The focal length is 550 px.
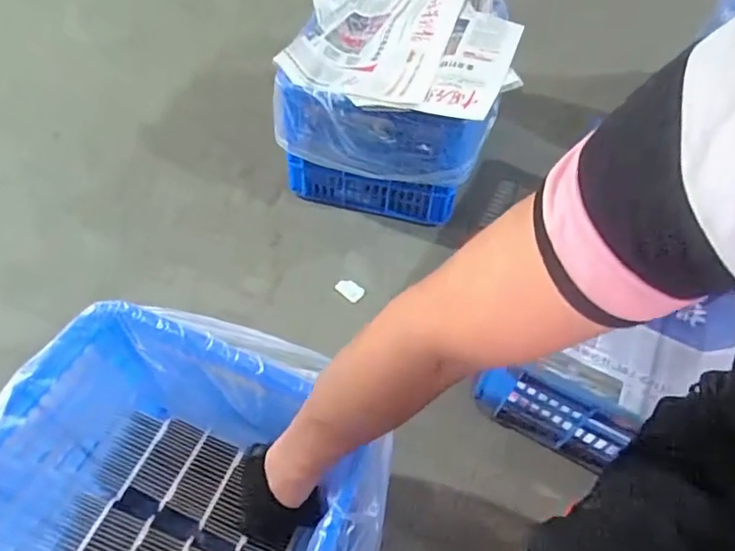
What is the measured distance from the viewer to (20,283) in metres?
0.911

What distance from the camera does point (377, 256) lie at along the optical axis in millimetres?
1005

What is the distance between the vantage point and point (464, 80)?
88.5cm

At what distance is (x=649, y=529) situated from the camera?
1.071 feet

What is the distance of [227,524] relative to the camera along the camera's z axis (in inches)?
26.59

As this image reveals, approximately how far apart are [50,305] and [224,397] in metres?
0.480

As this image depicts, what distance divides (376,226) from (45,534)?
681 mm

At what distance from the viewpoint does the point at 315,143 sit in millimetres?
956

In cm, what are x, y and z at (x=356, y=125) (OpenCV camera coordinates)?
(-1.7, -24.8, 89.3)

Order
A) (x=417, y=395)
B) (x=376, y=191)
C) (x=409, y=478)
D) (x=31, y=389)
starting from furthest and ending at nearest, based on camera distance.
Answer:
(x=376, y=191)
(x=409, y=478)
(x=31, y=389)
(x=417, y=395)

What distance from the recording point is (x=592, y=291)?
0.891ft

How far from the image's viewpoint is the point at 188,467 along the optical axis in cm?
70.8

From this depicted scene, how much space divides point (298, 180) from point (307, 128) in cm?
15.5

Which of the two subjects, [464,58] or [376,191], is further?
[376,191]

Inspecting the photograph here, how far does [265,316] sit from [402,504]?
38.6 cm

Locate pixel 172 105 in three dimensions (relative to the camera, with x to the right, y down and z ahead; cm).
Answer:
(-41.8, -36.7, 117.2)

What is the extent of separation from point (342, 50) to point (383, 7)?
185mm

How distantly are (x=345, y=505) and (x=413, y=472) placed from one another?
0.298m

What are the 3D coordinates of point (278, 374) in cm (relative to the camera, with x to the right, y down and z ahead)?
(-9.1, 10.0, 57.2)

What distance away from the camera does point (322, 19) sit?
1.022 meters

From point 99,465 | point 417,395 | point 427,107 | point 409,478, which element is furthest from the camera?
point 427,107

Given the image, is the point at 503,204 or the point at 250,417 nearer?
the point at 250,417
